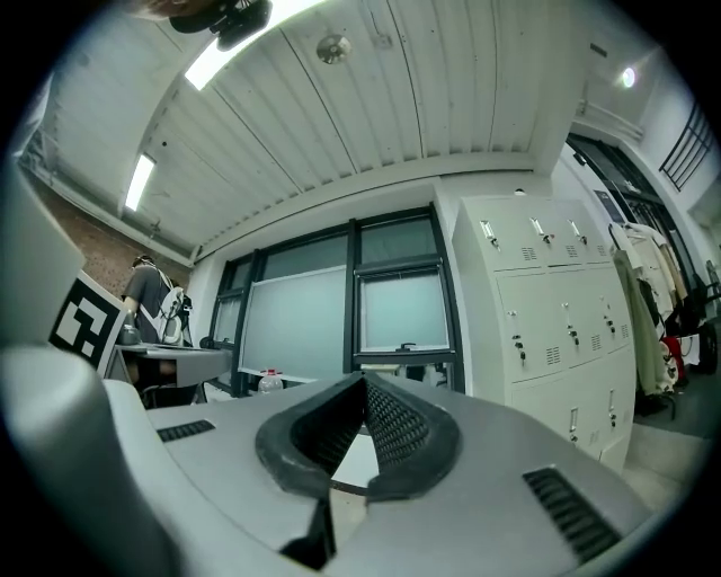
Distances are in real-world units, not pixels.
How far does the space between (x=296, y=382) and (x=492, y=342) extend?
68.65 inches

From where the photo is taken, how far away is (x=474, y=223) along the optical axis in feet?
2.328

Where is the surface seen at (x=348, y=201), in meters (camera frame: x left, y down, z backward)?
(0.151, -0.973, -1.748)

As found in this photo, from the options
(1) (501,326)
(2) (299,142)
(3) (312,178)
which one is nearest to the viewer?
(1) (501,326)

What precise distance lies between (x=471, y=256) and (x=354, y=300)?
1.065 m

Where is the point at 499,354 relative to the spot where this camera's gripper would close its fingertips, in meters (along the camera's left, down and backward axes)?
(-0.529, 0.194, -0.417)

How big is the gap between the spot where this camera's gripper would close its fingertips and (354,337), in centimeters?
142.0

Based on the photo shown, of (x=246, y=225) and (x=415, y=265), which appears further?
(x=246, y=225)

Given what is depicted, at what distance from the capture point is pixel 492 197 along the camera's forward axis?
2.382ft

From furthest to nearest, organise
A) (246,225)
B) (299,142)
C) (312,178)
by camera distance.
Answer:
1. (246,225)
2. (312,178)
3. (299,142)

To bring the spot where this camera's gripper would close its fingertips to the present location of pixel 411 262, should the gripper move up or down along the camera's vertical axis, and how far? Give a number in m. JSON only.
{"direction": "up", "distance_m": 0.307}

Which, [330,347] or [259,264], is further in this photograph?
[259,264]

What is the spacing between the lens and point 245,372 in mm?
1837

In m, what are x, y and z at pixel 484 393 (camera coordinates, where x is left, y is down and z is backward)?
(-0.579, 0.493, -0.630)

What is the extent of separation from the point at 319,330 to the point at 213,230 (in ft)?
8.814

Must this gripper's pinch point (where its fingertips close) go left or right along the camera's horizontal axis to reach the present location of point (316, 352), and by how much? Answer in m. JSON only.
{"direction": "left", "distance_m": 0.458}

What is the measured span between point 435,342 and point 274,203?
98.65 inches

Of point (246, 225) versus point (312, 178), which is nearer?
point (312, 178)

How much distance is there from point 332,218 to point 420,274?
123.5 cm

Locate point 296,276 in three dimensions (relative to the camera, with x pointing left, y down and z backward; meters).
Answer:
(0.822, -0.163, -2.057)

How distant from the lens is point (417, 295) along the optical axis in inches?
59.12

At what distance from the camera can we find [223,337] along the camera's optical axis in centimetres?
218.0

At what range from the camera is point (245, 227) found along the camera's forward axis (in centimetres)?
223.8

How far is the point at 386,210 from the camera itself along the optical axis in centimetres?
184.0

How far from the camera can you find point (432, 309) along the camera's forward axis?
4.642ft

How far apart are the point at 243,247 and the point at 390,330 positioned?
261.3cm

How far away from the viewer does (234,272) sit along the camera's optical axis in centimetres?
269.4
